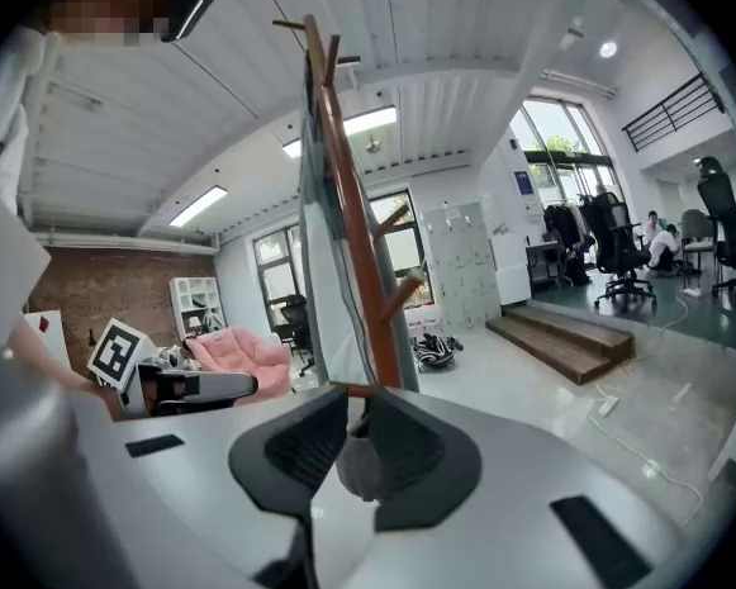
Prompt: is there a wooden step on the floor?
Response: yes, there is

Prompt: By how much does the camera's distance to the point at 440,194 exceed its distance to the spot at 350,224 (meters)? Roughly is fine.
Response: 2.7 metres

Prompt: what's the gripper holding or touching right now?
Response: looks like a brown wooden coat rack

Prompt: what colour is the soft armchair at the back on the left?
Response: the armchair is pink.

